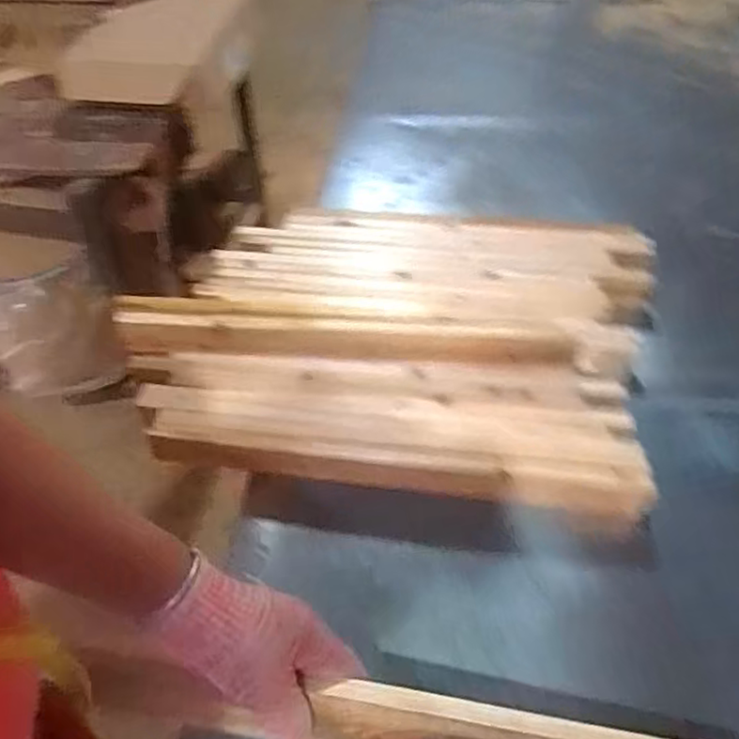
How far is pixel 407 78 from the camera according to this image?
1.658 metres

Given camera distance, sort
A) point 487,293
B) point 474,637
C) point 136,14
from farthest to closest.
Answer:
point 136,14 > point 487,293 > point 474,637

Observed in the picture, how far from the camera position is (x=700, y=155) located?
1104mm

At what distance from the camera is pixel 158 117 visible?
1123 millimetres

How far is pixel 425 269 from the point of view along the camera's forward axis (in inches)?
32.95

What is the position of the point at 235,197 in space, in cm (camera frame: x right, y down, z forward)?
(-43.3, -55.5, 199.9)

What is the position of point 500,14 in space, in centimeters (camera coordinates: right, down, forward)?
(34.3, -93.7, 163.9)

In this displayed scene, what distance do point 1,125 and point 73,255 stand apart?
292 millimetres

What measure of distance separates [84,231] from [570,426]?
99.8cm

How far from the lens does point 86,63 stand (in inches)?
47.97

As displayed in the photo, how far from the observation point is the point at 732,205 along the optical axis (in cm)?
99.8

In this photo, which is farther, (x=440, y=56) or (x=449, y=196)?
(x=440, y=56)

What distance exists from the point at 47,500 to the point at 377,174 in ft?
2.639

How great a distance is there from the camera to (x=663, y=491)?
0.668 m

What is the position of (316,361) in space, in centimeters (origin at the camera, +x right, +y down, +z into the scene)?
(-6.0, -1.1, 71.4)

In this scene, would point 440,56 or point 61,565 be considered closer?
point 61,565

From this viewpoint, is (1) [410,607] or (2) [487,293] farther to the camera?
(2) [487,293]

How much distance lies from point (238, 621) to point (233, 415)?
281 mm

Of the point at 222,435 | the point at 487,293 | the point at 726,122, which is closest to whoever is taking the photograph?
the point at 222,435

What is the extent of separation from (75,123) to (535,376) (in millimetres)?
1006

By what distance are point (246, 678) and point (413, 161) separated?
2.938 feet

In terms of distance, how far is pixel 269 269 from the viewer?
84.3cm

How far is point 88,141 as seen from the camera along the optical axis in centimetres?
112.3
